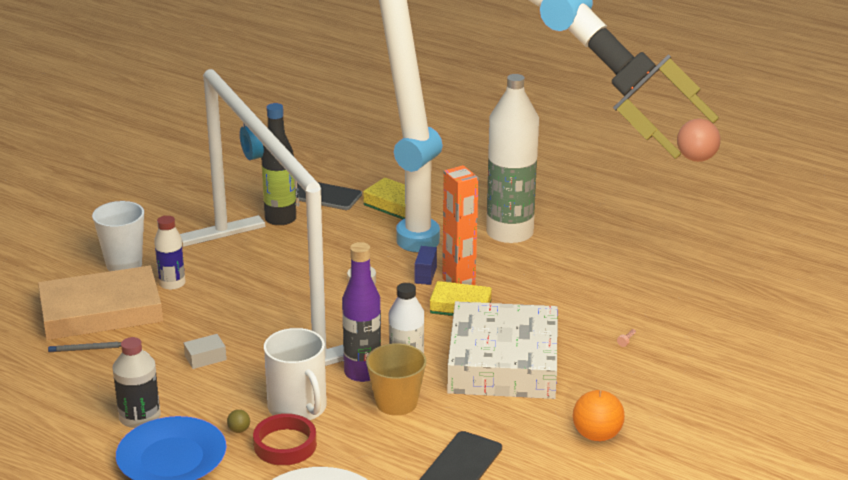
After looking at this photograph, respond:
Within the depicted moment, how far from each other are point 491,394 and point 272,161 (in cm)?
66.2

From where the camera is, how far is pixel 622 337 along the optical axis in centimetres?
243.4

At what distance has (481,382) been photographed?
7.595ft

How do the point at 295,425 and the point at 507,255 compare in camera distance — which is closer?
the point at 295,425

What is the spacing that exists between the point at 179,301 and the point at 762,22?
1.760 metres

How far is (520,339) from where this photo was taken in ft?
7.749

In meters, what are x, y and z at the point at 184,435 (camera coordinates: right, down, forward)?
(-0.359, 0.293, 2.230)

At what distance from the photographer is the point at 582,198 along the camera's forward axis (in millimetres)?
2869

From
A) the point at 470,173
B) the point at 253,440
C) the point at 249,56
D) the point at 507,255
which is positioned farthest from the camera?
the point at 249,56

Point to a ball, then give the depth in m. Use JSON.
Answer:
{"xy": [238, 421], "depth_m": 2.224}

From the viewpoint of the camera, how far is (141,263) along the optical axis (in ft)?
8.692

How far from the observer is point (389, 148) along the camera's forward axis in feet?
9.992

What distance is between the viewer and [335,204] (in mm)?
2829

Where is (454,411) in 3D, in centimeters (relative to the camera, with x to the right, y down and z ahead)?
(4.7, 26.4, 229.2)

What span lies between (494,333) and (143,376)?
557 mm

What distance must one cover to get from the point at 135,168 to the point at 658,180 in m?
1.038

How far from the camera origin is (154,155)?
9.892ft

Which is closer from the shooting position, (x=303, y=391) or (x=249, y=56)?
(x=303, y=391)
